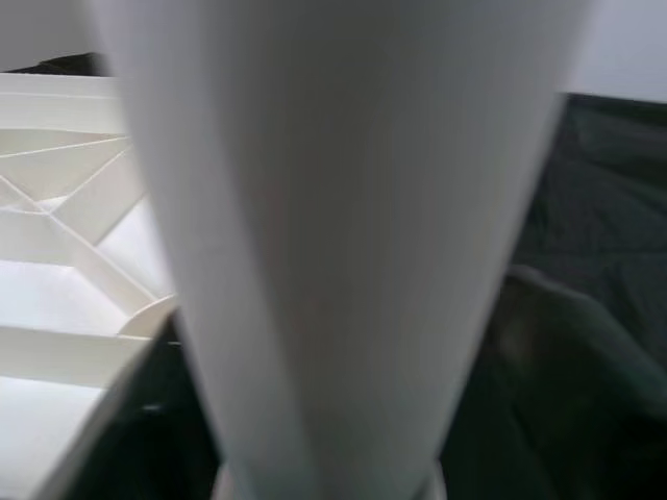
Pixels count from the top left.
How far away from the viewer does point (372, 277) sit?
2.8 inches
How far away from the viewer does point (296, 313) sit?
2.8 inches
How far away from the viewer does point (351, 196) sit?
2.7 inches
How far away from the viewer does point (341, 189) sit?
2.7 inches
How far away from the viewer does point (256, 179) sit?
2.9 inches
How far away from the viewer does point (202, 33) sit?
3.0 inches
